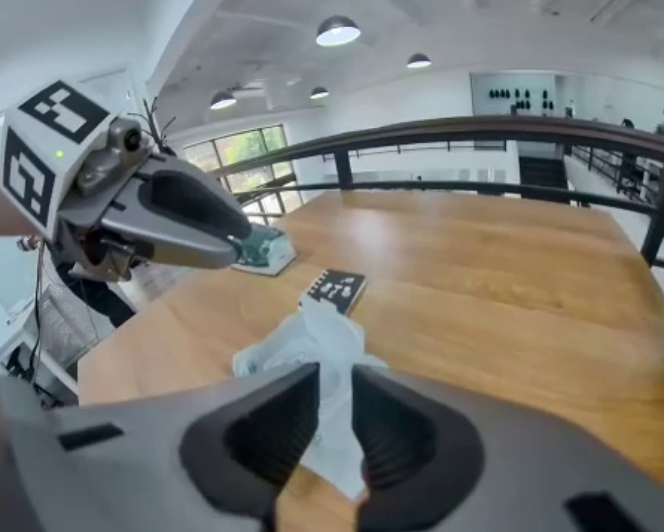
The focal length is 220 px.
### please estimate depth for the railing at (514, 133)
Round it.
About 51 cm.

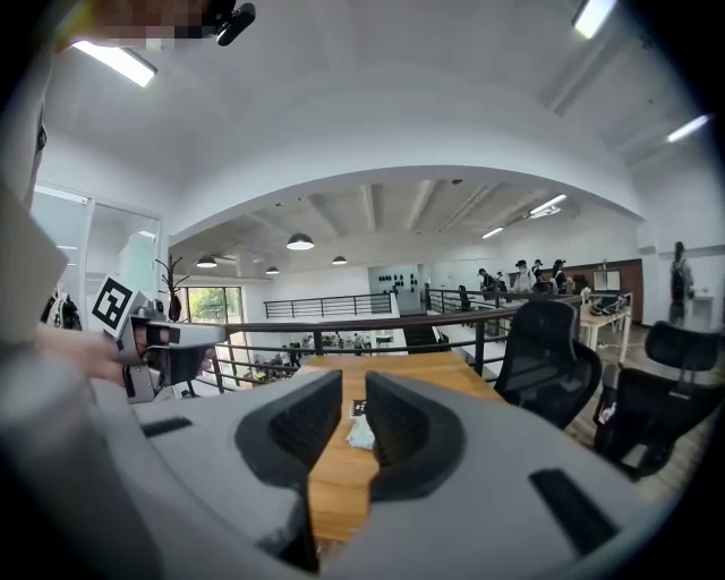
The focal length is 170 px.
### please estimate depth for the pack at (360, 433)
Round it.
About 43 cm.

